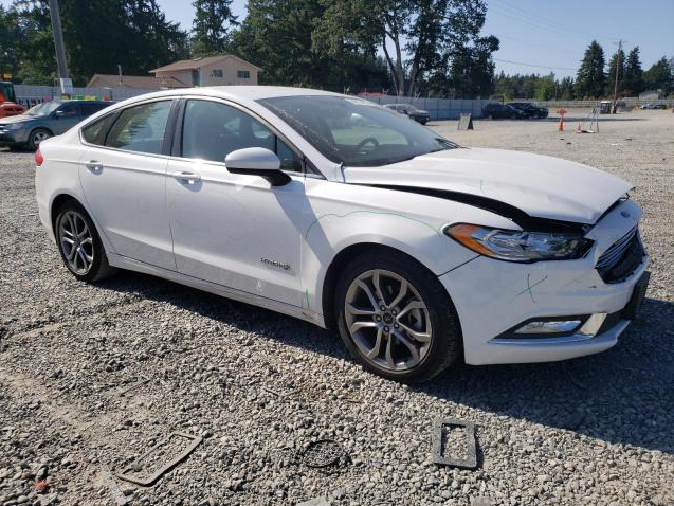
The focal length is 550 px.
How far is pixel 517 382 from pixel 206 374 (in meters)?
1.80

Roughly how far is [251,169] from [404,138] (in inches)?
49.9

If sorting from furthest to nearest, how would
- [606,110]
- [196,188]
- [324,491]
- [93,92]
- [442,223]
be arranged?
[606,110] → [93,92] → [196,188] → [442,223] → [324,491]

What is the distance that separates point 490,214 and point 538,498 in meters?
1.29

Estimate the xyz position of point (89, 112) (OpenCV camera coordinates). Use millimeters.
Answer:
(-7637, -4324, 17102)

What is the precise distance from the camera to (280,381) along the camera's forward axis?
126 inches

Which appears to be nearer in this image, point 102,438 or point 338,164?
point 102,438

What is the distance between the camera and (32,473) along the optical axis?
2.43 meters

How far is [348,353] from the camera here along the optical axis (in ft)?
11.6

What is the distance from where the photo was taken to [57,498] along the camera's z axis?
2.29 metres

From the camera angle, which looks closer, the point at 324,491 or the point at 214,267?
the point at 324,491

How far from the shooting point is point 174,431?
8.98 feet

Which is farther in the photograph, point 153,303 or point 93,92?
point 93,92

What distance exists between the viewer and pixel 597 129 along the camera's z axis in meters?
27.5

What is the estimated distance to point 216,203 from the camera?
3.62m

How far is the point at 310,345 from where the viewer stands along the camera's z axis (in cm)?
366

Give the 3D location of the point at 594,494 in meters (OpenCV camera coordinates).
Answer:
(1.05, 0.99, 2.27)

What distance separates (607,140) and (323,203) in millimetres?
20432

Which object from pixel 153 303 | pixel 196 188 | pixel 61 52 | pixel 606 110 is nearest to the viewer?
pixel 196 188

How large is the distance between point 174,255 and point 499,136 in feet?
76.0

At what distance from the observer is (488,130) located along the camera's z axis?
30.6 m

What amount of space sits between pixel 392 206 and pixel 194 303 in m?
2.16

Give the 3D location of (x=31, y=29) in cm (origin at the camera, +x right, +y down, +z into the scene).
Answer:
(-3824, -2798, 6934)
